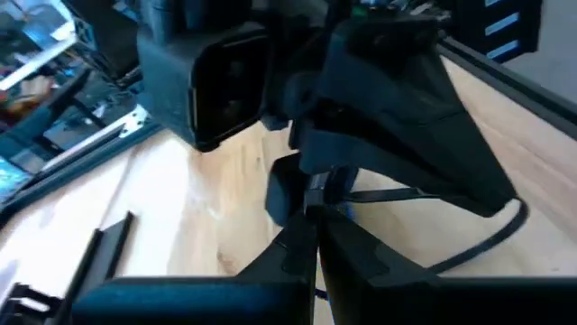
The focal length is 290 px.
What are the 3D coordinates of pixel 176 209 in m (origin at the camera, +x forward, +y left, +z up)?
(0.310, 0.122, -0.047)

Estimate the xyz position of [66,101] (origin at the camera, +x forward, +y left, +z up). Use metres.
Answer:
(1.416, 1.103, 0.313)

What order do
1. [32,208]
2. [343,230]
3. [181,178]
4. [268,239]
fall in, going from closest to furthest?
1. [343,230]
2. [268,239]
3. [181,178]
4. [32,208]

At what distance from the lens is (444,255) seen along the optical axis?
0.523 ft

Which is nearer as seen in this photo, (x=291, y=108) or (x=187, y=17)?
(x=187, y=17)

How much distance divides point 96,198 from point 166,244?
225 mm

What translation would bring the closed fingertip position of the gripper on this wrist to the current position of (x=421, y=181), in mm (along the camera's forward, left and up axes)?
(0, -39, 13)

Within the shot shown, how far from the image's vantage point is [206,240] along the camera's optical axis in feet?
0.843

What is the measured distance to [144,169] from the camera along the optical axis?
417mm

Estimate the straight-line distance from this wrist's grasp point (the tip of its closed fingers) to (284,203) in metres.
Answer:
0.059

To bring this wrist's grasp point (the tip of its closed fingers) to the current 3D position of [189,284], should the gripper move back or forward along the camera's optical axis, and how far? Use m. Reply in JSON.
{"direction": "back", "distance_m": 0.076}

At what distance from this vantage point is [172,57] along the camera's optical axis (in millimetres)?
101

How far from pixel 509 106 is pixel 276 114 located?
0.574ft

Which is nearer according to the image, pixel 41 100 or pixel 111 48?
pixel 111 48

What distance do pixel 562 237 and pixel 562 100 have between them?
0.337 ft

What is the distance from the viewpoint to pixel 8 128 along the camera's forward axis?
1.321 meters

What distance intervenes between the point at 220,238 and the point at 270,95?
15.4cm

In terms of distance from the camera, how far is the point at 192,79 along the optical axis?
0.336 feet

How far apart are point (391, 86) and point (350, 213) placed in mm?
118

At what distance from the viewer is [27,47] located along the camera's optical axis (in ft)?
8.748

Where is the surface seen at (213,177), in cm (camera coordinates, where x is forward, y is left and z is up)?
(32.0, 8.5, -1.3)

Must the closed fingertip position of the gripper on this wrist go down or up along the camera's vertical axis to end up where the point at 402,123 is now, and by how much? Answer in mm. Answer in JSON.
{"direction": "up", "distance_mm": 35}

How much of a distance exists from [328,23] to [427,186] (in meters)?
0.074

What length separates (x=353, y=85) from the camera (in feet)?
0.368

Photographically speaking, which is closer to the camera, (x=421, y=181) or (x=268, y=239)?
(x=421, y=181)

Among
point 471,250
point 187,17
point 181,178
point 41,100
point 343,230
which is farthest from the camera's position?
point 41,100

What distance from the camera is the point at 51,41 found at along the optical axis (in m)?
1.933
